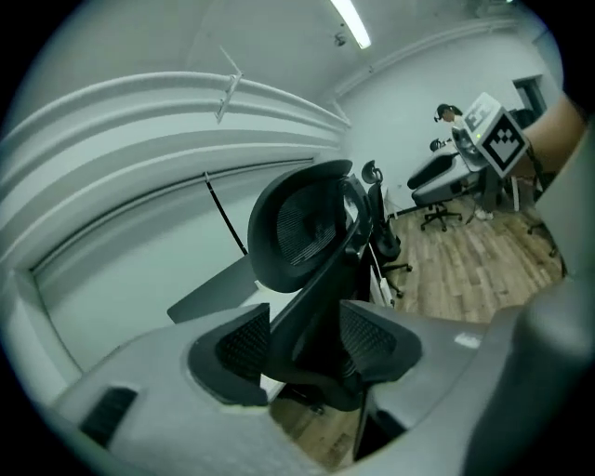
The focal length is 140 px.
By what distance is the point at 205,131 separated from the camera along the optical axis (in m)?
0.790

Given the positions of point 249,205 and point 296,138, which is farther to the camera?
point 296,138

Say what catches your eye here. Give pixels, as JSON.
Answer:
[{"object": "headrest", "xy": [302, 229]}]

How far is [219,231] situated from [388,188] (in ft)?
9.231

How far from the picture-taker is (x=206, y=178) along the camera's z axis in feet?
3.339

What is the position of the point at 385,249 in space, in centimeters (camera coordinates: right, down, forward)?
(69.2, 10.1, 103.0)

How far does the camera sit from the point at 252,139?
1.190 meters

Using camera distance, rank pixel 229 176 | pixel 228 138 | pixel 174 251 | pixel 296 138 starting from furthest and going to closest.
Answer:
pixel 296 138, pixel 229 176, pixel 228 138, pixel 174 251

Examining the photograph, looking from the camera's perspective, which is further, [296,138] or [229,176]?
[296,138]

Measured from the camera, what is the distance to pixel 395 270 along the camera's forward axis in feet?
4.415

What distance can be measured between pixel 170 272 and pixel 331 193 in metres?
1.107

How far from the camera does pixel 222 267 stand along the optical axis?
1.011 metres

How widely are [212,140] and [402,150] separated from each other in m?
2.800

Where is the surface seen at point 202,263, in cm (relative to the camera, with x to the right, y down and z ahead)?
(-72.2, 19.7, 91.0)

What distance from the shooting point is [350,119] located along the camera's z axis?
2.125 m

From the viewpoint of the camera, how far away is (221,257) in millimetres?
1020

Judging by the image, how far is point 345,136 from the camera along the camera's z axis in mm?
2327

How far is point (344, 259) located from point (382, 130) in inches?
115.26
